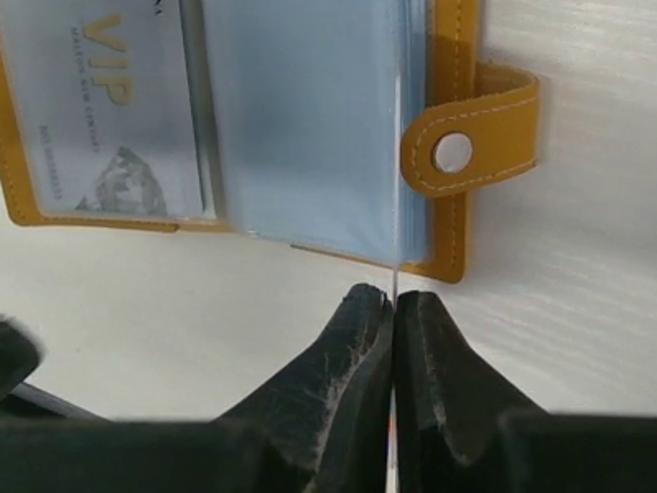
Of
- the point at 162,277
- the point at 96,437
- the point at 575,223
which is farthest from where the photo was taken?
the point at 162,277

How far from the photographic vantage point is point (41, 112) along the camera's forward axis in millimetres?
225

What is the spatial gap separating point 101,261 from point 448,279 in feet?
0.486

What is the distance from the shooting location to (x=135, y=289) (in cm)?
28.1

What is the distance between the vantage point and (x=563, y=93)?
165mm

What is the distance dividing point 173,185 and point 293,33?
67 millimetres

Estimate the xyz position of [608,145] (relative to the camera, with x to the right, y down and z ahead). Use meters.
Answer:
(0.068, -0.024, 0.165)

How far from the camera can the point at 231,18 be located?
193mm

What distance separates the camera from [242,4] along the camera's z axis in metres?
0.189

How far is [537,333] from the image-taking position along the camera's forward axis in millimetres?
197

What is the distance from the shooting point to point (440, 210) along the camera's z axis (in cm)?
18.8

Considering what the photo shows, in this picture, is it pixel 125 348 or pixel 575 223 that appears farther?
pixel 125 348

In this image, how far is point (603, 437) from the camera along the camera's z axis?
0.107 ft

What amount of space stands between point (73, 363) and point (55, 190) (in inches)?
4.51

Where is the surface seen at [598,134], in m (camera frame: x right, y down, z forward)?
(0.066, -0.027, 0.165)

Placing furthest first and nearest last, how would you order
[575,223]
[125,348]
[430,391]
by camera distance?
[125,348]
[575,223]
[430,391]

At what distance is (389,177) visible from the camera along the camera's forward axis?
0.620ft

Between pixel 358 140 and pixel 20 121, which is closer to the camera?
pixel 358 140

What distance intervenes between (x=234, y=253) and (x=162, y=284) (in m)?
0.041

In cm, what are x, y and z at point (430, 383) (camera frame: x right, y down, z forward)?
(1.3, 1.7, 9.0)

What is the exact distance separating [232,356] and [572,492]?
242 millimetres

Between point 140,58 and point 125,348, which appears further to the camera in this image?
point 125,348

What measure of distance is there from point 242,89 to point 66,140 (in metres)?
0.063
